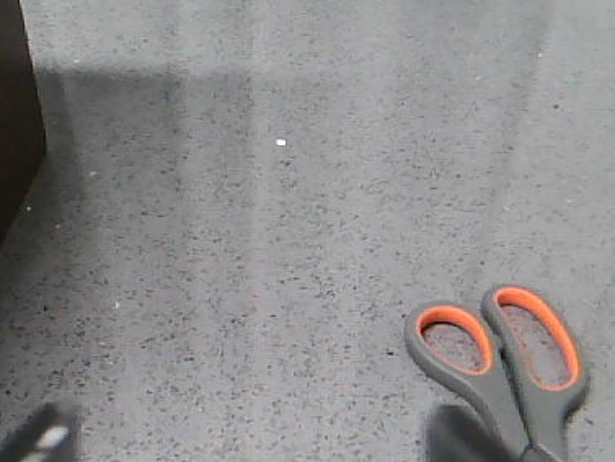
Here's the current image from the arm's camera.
Looking at point (606, 30) and the grey worktop @ (271, 240), the camera sits closer to the grey worktop @ (271, 240).
Along the optical axis, point (548, 93) lies beyond point (211, 306) by 17.0 centimetres.
When point (359, 152) and point (132, 279) are compared by distance to the camera, the closer is point (132, 279).
In this image, the depth of point (159, 185) is roughly 46.8 centimetres.
Point (563, 234) is at a depth of 45.0 centimetres.
